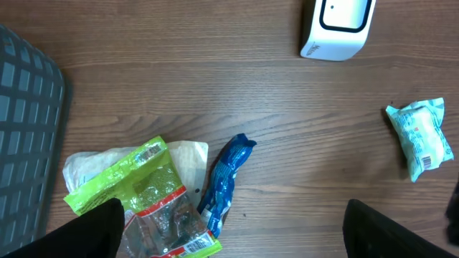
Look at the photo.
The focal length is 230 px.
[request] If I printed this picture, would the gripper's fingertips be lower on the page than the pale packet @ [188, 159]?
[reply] Yes.
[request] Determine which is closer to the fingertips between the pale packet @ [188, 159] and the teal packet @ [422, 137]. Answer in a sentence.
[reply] The fingertips lie closer to one of the pale packet @ [188, 159] and the teal packet @ [422, 137]: the pale packet.
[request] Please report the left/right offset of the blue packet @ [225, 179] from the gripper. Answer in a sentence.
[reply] To be in line with the blue packet @ [225, 179], the fingertips should slide 8mm left.
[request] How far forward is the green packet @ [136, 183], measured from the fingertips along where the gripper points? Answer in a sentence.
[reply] Along where the gripper points, the separation between its tips and the green packet @ [136, 183] is 180mm.
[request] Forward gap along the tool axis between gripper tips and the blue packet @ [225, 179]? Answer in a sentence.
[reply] The forward offset of the blue packet @ [225, 179] from the gripper's fingertips along the gripper's axis is 211mm.
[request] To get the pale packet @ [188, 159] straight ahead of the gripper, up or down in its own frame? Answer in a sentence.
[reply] For pointing at the pale packet @ [188, 159], the required vertical shift in the tool frame is down.
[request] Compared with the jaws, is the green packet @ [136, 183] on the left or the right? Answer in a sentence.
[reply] To reach the green packet @ [136, 183], the hand has to go left.
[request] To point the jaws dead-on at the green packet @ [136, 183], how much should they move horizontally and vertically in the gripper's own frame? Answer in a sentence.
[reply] The sideways and vertical offset from the gripper's axis to the green packet @ [136, 183] is 128mm left and 132mm down.
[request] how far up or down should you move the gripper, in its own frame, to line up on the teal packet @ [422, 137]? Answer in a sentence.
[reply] The TCP, moving up or down in the tool frame to center on the teal packet @ [422, 137], needs to go 101mm down.
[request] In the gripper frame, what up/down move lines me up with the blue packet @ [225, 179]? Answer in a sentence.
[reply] The up/down offset of the blue packet @ [225, 179] from the tool axis, in gripper coordinates, is 149mm down.
